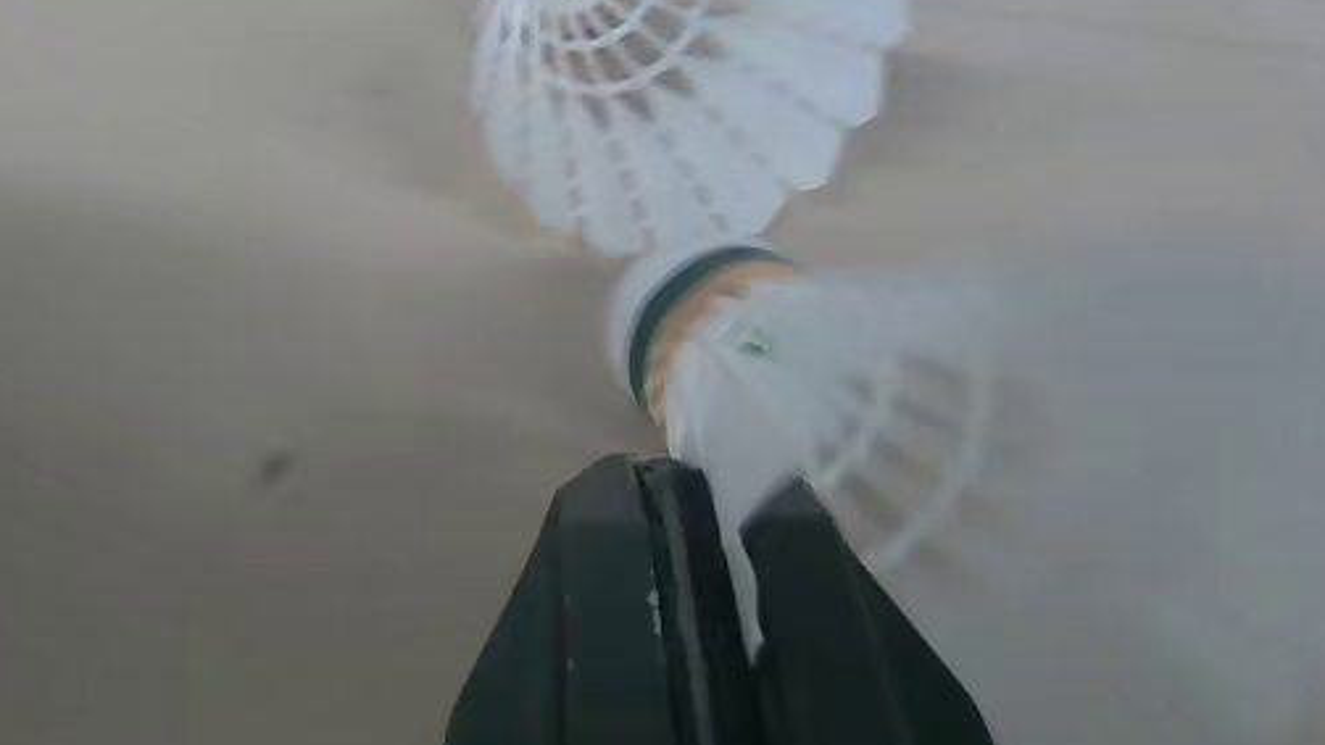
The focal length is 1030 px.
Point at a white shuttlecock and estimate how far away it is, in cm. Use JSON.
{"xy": [696, 9], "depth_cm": 16.9}
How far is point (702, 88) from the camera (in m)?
0.165
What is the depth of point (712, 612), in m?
0.067
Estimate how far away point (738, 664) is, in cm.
6.4
